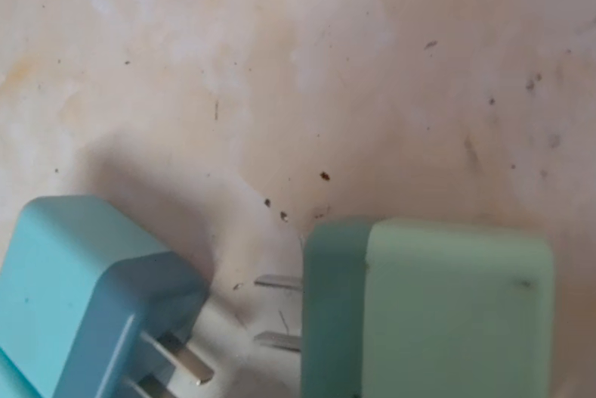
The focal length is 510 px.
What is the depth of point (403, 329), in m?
0.09
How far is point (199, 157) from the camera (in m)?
0.14
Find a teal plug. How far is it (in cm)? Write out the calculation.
Position in the image: (424, 345)
Opposite edges: (302, 333), (549, 359)
Apparent size = √((549 - 302)² + (359 - 333)²) = 248 px
Actual size ≈ 4.4 cm
Distance from the camera = focal length × actual size / apparent size = 510 × 4.4 / 248 = 9.0 cm
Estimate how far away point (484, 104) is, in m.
0.11
